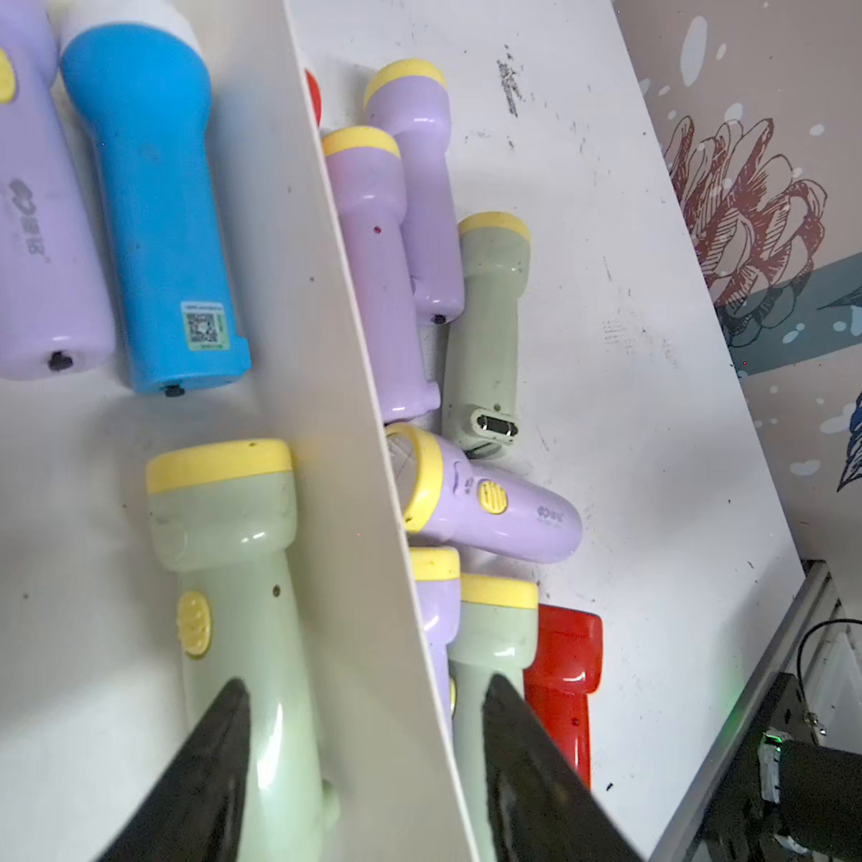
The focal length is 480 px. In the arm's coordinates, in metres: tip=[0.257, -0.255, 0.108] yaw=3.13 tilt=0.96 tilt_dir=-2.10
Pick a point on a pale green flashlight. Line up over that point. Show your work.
Pale green flashlight: pixel (235, 568)
Spot straight below the gripper: (252, 664)
Offset right in the image: about -0.008 m
Offset up in the image: about 0.024 m
Image right, in the arm's axes = (cos(yaw), sin(yaw)) = (cos(3.13), sin(3.13)) = (-1.000, 0.012)
Image up, in the arm's axes = (-sin(yaw), cos(yaw)) = (-0.012, -1.000)
Move = offset right * image right + offset up * image up = -0.008 * (-1.000, 0.012) + 0.024 * (-0.012, -1.000) = (0.008, -0.024) m
New position = tip + move = (0.257, -0.255) + (0.008, -0.024) = (0.265, -0.279) m
Distance to move = sqrt(0.008^2 + (-0.024)^2) = 0.025 m
Lined up to begin with (within 0.02 m)? 0.025 >= 0.02, so no
